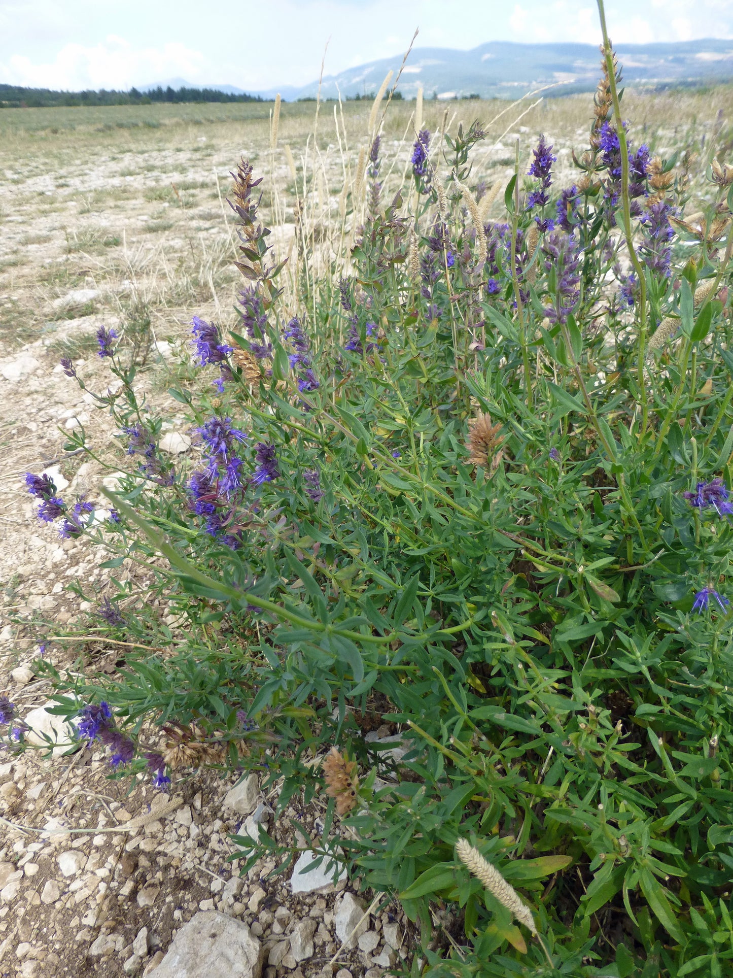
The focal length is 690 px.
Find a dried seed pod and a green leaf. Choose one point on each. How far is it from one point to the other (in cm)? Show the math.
Dried seed pod: pixel (341, 780), depth: about 28.9 cm
Green leaf: pixel (505, 720), depth: about 33.4 cm
Difference across the image: about 7.8 cm
Depth difference = 33.4 - 28.9 = 4.5 cm
Distance = sqrt(difference across the image^2 + depth difference^2) = sqrt(7.8^2 + 4.5^2) = 9.0 cm
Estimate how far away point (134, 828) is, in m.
0.481
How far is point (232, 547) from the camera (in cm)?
38.8
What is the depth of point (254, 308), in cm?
39.4
